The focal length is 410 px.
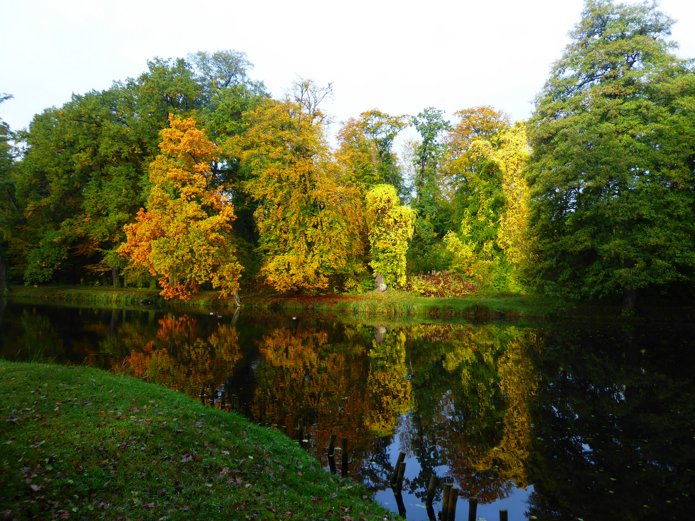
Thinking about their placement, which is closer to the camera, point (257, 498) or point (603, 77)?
point (257, 498)

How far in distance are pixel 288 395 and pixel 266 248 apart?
62.5 feet

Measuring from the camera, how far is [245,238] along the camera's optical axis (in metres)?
37.9

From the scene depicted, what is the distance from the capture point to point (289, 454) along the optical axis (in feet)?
23.1

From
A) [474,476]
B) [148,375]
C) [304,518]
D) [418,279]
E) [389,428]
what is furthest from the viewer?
[418,279]

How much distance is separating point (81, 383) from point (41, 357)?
244 inches

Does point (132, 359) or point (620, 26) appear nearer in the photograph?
point (132, 359)

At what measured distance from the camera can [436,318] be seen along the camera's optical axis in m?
26.3

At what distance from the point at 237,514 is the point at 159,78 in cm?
3641

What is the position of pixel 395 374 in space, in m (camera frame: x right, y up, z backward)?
(1.61, -3.82, -13.69)

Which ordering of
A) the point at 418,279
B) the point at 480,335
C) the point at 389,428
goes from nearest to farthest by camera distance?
the point at 389,428, the point at 480,335, the point at 418,279

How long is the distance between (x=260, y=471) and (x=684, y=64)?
27.8 meters

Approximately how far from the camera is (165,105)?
1363 inches

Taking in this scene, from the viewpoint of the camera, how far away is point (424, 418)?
32.4 ft

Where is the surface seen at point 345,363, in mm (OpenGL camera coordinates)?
(-80, -3783, -15102)

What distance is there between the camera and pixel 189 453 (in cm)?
595

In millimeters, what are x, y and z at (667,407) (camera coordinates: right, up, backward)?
(8122, -3740, -10383)

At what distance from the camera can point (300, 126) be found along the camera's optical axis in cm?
2809

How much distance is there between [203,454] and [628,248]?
69.9 ft

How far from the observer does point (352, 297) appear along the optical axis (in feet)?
94.2

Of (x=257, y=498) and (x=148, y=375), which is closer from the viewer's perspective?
(x=257, y=498)

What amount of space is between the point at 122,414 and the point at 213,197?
2301 cm

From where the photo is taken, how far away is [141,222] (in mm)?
28531
